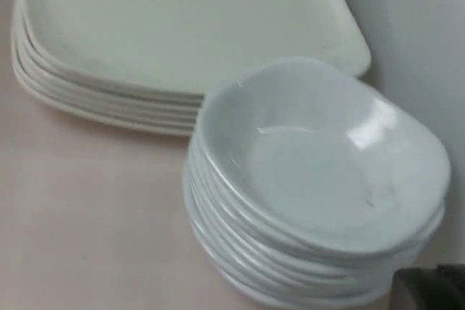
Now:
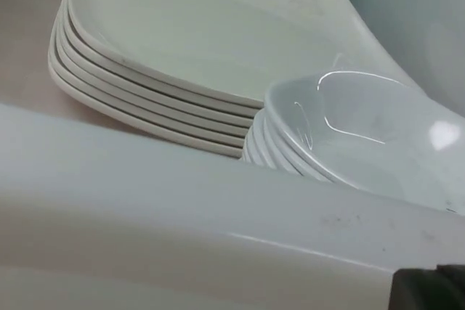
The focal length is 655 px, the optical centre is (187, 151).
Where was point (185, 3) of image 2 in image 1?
out of view
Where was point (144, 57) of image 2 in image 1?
[103, 34]
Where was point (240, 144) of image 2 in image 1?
[193, 129]
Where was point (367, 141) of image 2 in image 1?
[303, 131]
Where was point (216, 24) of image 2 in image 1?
out of view
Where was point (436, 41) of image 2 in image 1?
out of view
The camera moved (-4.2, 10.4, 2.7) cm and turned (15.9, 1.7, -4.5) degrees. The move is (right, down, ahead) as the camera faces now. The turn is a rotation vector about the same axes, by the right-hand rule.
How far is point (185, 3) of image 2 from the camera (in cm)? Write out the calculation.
In image 1: out of view, so can't triangulate
Estimated depth ~ 50.5 cm
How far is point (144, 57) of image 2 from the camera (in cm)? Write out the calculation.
In image 1: (103, 34)
Lens distortion: small
Without the rotation = (103, 34) rotated by (-15.9, -1.7, 4.5) degrees = (86, 210)
Shift in y = 210 - 57 = 153 px
Pixels from centre = 210 - 151 = 59 px
Depth = (focal length * move down - pixels from centre * move ahead) / shift = (655 * 10.4 - 59 * 2.7) / 153 = (6812 - 159.3) / 153 = 6652.7 / 153 = 43.5 cm
